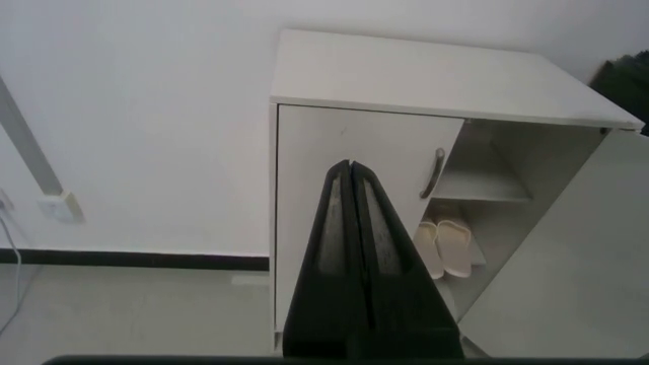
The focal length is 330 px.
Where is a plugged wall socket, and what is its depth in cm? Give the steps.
Location: (59, 207)
Edge pixels: (43, 213), (78, 204)
Size in the image = √((78 - 43)² + (213 - 204)²) = 36 px
Real size ≈ 7.7 cm
Distance from the camera = focal length · real size / size in the image = 330 · 7.7 / 36 = 70.6 cm
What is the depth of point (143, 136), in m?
0.65
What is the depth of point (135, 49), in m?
0.54
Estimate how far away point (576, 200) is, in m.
0.47
